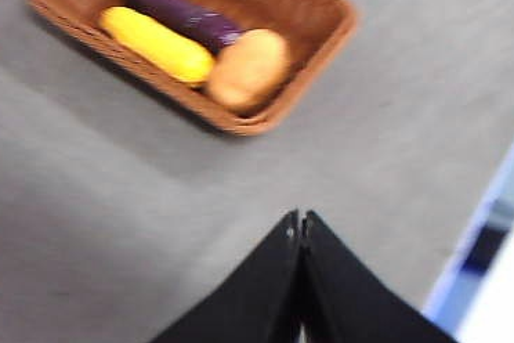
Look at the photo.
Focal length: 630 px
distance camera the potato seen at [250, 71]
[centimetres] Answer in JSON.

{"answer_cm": 57.9}

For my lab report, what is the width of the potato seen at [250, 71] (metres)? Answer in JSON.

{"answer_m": 0.060}

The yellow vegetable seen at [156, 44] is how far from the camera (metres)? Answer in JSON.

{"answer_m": 0.601}

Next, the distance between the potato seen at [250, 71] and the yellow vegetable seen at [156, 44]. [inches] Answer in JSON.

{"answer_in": 3.9}

